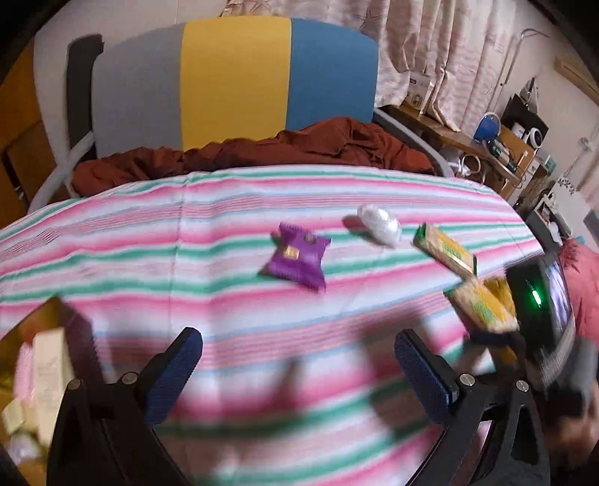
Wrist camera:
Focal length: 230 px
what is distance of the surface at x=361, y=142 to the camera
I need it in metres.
0.525 metres.
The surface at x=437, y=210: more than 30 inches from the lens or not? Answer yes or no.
No.
